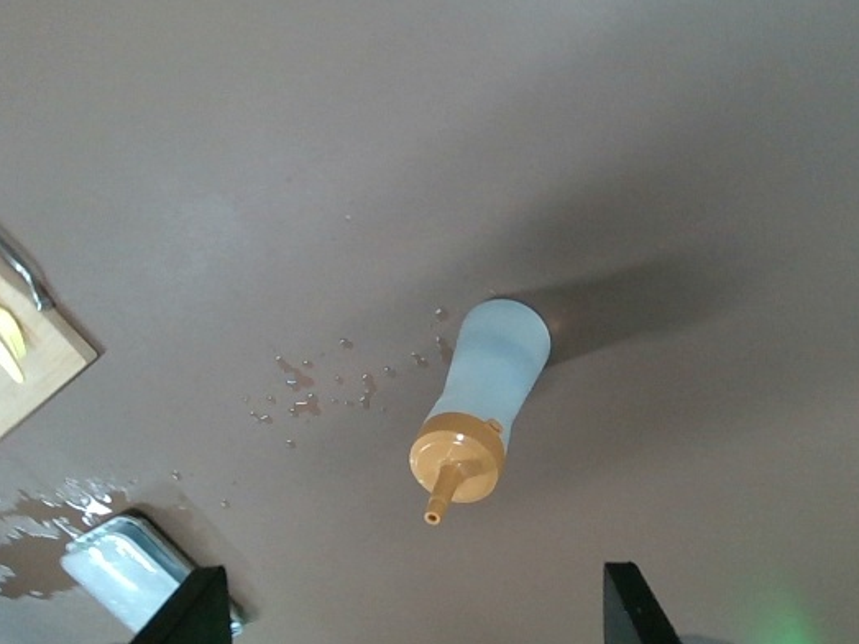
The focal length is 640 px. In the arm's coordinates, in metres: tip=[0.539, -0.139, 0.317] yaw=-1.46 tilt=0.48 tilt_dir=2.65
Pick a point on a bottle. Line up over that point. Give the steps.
Bottle: at (459, 452)
Where the gripper would land: (574, 205)
Offset right in the picture ≈ -0.038 m
Offset up in the picture ≈ -0.096 m
Picture right, in the arm's axes = (cos(yaw), sin(yaw)) = (cos(-1.46), sin(-1.46)) = (0.111, -0.994)
Picture up, in the arm's axes = (-sin(yaw), cos(yaw)) = (0.994, 0.111)
Move = offset right × picture right + offset up × picture up = -0.038 × (0.111, -0.994) + (-0.096) × (0.994, 0.111) = (-0.100, 0.027) m
Goal = tip + move = (0.539, -0.139) + (-0.100, 0.027) = (0.439, -0.112) m
Length of the move = √((-0.100)² + 0.027²) = 0.104 m
Lined up before moving (within 0.02 m)? 0.104 ≥ 0.02, so no
